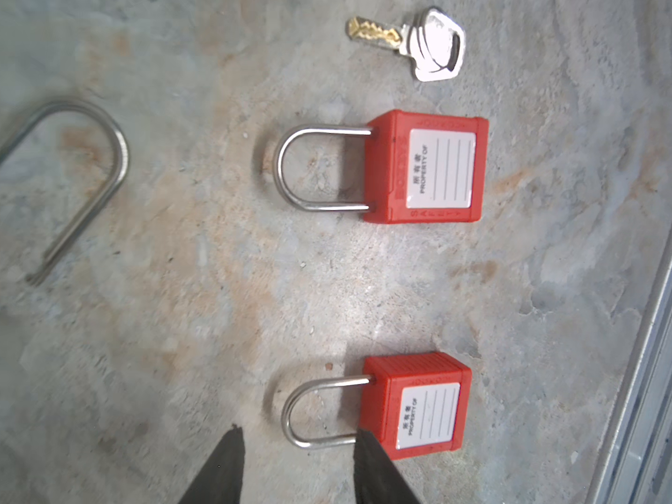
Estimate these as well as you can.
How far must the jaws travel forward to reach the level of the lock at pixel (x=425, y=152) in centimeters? 6.3 cm
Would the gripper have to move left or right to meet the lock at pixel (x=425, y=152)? right
